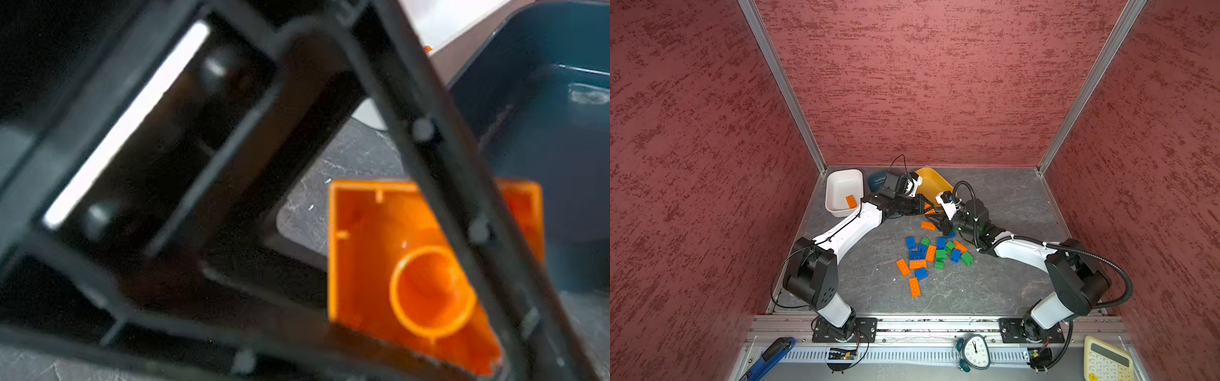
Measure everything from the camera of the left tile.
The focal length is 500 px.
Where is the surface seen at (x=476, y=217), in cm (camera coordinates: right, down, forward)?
(2.3, 0.3, 6.3)

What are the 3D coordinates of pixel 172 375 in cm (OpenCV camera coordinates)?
(-1.5, 2.1, 6.7)

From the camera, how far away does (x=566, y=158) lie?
35.2 cm

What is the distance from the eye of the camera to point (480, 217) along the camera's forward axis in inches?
2.45

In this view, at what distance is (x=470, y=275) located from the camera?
6.3 cm

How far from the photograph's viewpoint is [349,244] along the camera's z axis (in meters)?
0.082

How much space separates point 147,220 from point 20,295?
0.57 inches

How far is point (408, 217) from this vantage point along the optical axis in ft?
0.263

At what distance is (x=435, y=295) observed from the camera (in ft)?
0.254

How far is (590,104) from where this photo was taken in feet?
1.252

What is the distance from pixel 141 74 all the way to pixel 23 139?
1.4 cm

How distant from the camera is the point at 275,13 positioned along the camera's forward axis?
60 millimetres

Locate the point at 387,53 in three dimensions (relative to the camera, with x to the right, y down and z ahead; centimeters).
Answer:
(1.0, -1.6, 6.0)

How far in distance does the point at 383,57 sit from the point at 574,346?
0.044m

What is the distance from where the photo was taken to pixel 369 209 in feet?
0.268
